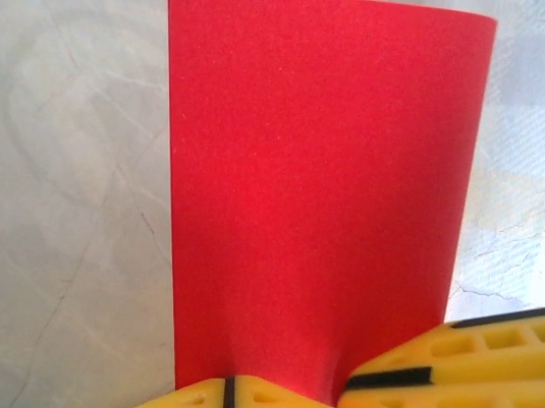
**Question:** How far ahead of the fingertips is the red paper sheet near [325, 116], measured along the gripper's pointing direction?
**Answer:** 1 in

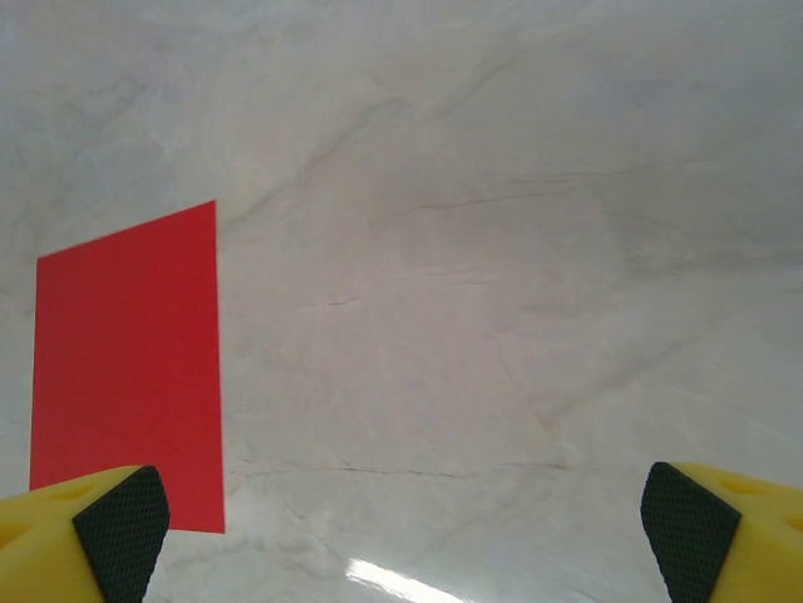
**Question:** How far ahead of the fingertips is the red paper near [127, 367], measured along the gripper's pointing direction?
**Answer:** 8 in

